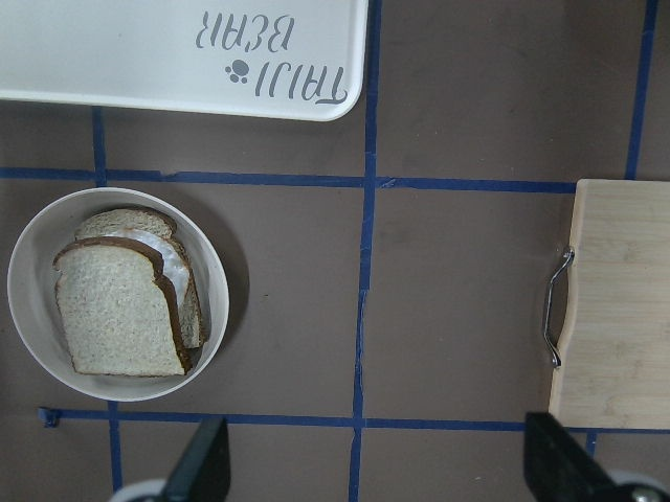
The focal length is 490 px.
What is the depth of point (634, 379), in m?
0.46
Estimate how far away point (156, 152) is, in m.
0.44
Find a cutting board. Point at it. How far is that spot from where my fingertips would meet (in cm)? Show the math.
Where the fingertips would meet: pixel (372, 426), depth ≈ 16.0 cm
Cutting board: pixel (610, 382), depth ≈ 46.2 cm
Ahead = object depth - fingertip depth = 46.2 - 16.0 = 30.2 cm
Right of the fingertips ≈ 24.9 cm
Down from the fingertips ≈ 6.7 cm
Total distance = √(ahead² + right² + down²) = √(30.2² + 24.9² + 6.7²) = 39.7 cm
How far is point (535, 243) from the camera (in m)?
0.45
